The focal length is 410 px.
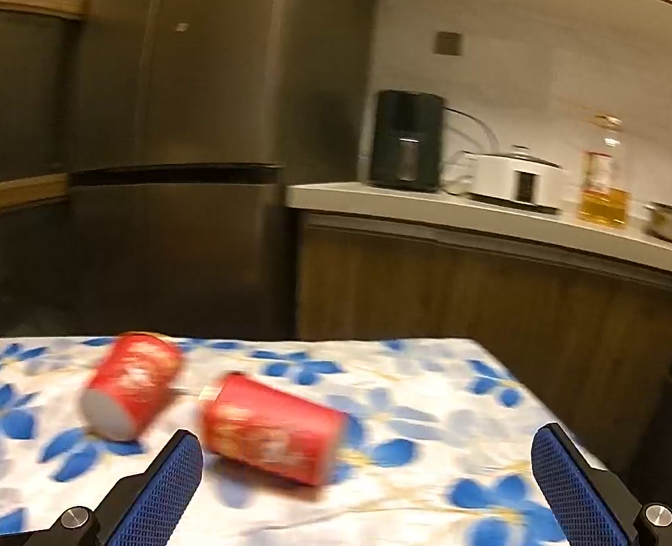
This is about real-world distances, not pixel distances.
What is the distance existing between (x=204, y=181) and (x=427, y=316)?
58.0 cm

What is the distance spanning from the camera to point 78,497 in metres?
0.20

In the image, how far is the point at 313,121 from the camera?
0.97 m

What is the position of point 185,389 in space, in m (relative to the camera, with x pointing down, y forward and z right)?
(0.103, 0.343, -0.140)

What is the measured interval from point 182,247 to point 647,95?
60.86 inches

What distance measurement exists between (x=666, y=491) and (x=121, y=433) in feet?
1.50

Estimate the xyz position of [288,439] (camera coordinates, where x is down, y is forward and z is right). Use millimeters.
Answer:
(98, 227, -30)

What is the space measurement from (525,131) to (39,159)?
156.9cm

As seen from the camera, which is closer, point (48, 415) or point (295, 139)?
point (48, 415)

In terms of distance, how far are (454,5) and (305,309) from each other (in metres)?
1.17

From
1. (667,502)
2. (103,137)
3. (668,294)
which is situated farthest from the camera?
(103,137)

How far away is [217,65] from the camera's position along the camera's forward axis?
77.1cm

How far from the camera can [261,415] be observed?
0.23 meters

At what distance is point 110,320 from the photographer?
105.9cm

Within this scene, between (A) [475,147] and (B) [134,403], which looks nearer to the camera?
(B) [134,403]

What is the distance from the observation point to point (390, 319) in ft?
3.02

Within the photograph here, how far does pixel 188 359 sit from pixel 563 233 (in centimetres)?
72.7

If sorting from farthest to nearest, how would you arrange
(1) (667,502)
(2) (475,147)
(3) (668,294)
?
(2) (475,147) > (3) (668,294) > (1) (667,502)

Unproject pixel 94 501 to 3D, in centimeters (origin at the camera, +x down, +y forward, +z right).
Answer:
(14.1, 19.9, -16.2)

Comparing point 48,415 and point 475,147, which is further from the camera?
point 475,147

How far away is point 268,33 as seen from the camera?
2.374 feet

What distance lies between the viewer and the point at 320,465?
0.730 ft

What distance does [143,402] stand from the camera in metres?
0.27
